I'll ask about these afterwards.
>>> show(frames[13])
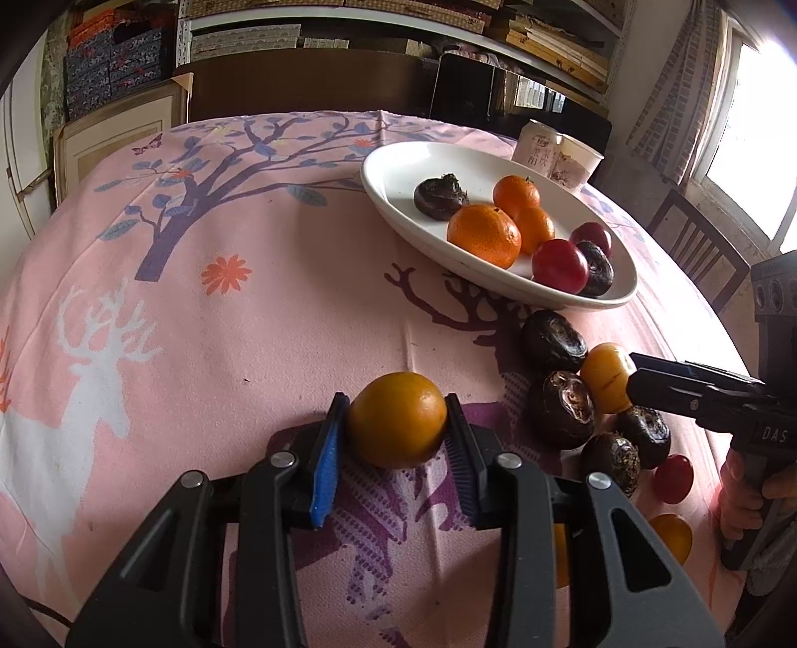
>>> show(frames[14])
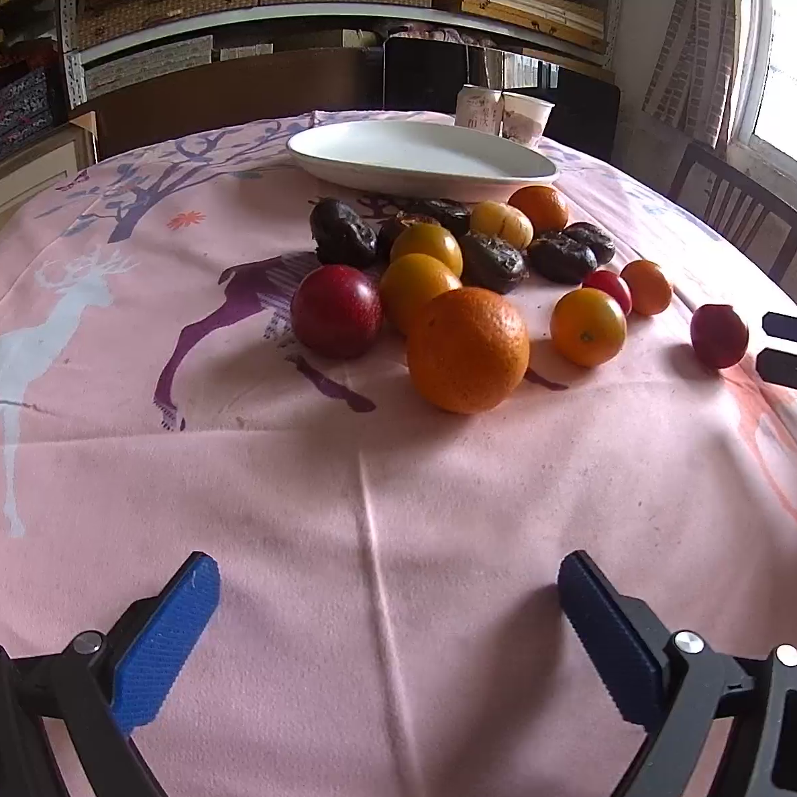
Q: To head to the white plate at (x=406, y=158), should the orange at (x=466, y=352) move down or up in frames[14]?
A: up
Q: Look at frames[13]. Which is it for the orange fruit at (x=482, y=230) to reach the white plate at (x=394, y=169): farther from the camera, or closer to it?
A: farther
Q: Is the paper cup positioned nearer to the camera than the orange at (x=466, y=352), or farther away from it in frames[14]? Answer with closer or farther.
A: farther
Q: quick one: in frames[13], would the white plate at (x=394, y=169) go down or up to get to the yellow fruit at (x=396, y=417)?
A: down
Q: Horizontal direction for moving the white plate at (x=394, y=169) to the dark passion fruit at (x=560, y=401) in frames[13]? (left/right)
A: right
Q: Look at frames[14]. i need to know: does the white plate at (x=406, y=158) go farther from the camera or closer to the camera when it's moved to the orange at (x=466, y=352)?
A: closer
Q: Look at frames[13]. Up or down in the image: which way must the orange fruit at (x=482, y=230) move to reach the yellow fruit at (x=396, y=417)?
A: down
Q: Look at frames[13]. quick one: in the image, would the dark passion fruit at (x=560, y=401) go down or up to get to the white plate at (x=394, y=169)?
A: up
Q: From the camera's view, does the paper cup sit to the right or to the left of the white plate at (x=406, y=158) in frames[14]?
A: right
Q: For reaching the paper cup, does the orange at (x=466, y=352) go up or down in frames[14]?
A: up
